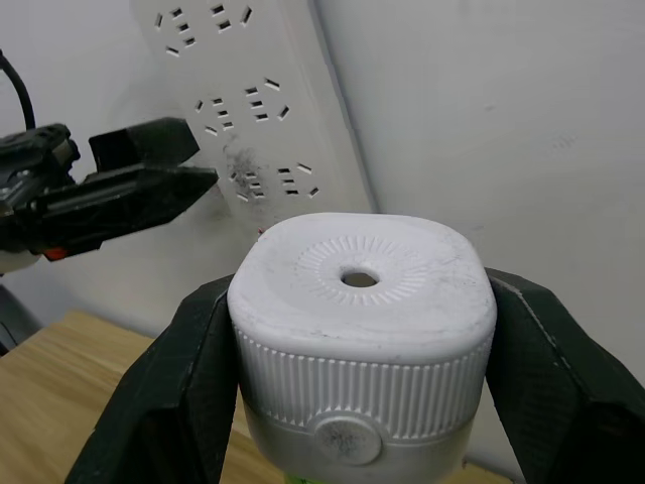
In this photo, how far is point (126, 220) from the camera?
0.598 feet

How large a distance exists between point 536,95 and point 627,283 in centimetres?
9.8

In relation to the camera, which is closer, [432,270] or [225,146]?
[432,270]

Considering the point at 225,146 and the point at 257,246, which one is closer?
the point at 257,246

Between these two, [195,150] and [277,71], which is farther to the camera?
[195,150]

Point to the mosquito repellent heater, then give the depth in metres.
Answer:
[364, 333], 0.068 metres

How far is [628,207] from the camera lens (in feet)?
0.53

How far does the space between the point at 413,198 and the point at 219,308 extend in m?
0.15

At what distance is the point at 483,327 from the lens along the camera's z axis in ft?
0.23

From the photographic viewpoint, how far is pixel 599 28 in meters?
0.14

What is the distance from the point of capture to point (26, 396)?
42.3cm

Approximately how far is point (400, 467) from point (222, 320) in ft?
0.15

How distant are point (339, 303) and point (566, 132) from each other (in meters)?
0.14

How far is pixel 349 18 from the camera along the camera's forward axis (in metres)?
0.17

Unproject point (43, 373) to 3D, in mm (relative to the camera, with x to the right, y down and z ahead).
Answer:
(-320, 149, 450)

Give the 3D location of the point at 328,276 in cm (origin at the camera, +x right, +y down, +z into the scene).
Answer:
(0.1, 0.7, 8.8)

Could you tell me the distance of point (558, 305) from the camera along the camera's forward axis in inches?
2.87

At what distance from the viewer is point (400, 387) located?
0.223ft
